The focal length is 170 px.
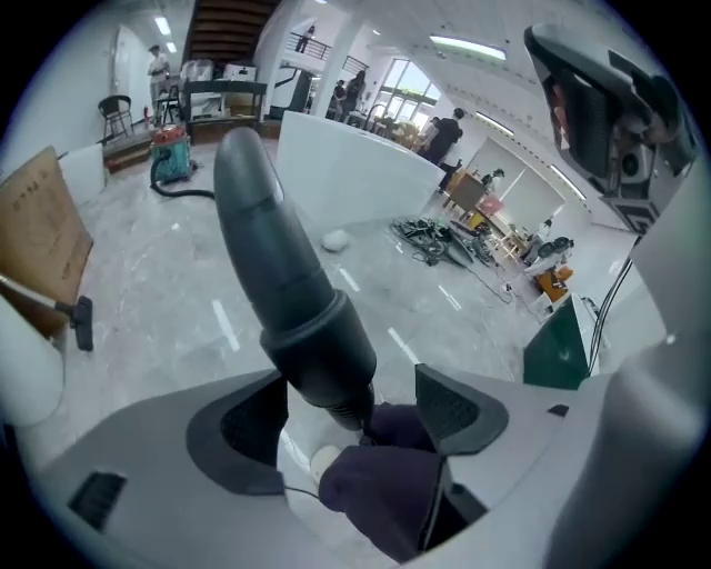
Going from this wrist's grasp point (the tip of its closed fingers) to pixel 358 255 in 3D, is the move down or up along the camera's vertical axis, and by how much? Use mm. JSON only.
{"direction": "up", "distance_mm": 243}

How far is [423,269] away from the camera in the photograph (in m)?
1.141

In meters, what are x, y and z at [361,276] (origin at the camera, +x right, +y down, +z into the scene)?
(0.040, -0.057, 0.890)

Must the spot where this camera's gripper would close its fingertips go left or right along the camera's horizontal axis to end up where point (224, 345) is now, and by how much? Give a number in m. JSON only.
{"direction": "left", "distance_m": 0.448}

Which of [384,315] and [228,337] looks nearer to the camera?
[228,337]

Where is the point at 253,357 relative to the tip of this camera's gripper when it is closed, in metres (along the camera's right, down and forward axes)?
(-0.345, 0.184, 0.382)

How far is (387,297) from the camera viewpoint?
86.0cm

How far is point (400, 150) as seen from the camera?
0.845 metres

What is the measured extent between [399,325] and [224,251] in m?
0.908

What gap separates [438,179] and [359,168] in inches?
45.35

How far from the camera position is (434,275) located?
1.152 metres

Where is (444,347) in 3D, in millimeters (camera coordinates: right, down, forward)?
(472, 314, 784)

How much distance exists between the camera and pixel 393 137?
327.2 centimetres

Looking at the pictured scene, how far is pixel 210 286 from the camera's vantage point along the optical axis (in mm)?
563

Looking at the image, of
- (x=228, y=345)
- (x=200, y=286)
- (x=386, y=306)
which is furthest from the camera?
(x=386, y=306)

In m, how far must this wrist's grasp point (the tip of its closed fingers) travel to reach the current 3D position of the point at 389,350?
0.627

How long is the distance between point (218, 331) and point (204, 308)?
11.7 centimetres

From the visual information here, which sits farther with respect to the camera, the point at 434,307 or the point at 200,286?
the point at 434,307

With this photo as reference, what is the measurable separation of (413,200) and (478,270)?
990 millimetres

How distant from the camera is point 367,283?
870mm

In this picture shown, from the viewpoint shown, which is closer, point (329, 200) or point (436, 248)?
point (329, 200)

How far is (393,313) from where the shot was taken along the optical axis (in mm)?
809

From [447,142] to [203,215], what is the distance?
3430 millimetres

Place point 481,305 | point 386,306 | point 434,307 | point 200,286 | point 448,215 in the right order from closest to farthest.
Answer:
point 200,286 < point 386,306 < point 434,307 < point 481,305 < point 448,215

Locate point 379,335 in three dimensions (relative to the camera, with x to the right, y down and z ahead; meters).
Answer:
(0.110, 0.210, 0.711)

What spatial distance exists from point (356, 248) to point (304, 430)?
36.27 inches

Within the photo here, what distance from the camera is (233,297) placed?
580mm
